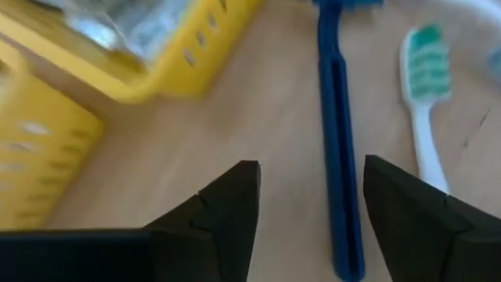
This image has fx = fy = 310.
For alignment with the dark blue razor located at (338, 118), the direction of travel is right.
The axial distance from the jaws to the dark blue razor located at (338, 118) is 1.0 inches.
